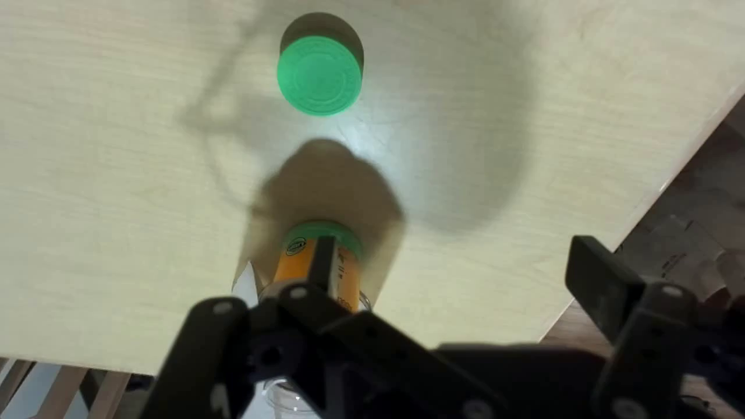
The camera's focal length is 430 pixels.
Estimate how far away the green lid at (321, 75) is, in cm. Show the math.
Real size ≈ 6.7 cm
Opposite edges: (277, 75), (361, 75)
Size in the image = 361 - 277 = 84 px
Depth = focal length × real size / size in the image = 430 × 6.7 / 84 = 34.3 cm
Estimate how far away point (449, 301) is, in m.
0.550
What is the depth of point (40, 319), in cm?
58.8
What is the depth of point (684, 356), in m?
0.086
